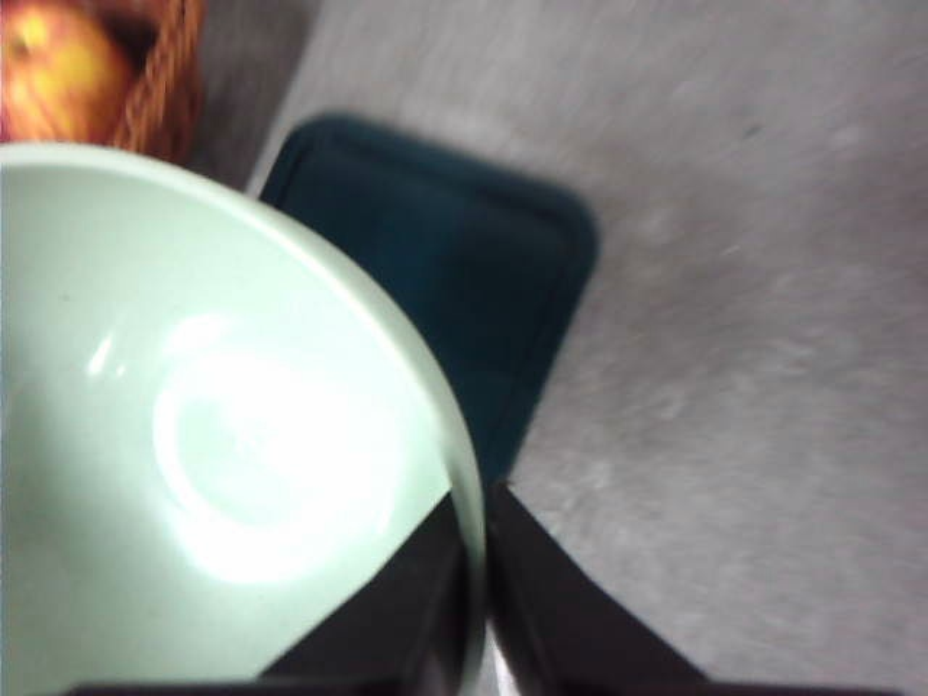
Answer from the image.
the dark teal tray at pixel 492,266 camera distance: 30 cm
